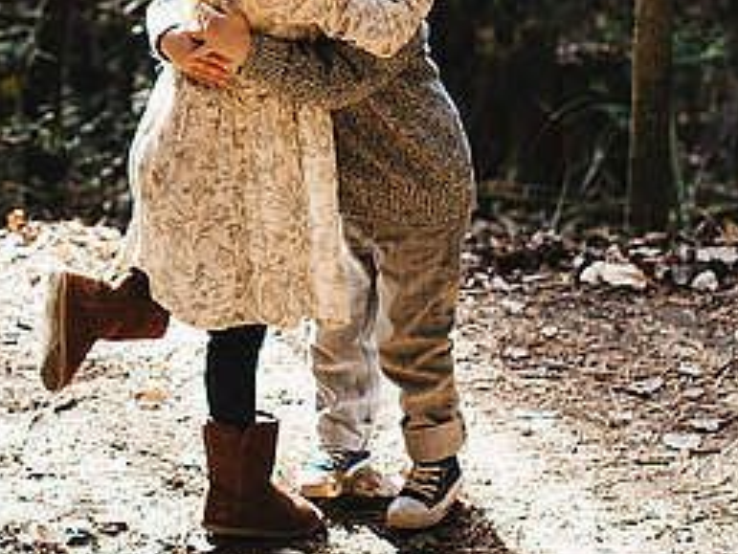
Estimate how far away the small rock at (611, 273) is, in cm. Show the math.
Endpoints: (579, 275), (652, 283)
True size ≈ 24.7 cm
Size in the image = sqrt((652 - 579)^2 + (283 - 275)^2) = 73 px
Focal length ≈ 1480 px
Depth = focal length * true size / size in the image = 1480 * 24.7 / 73 = 500.8 cm
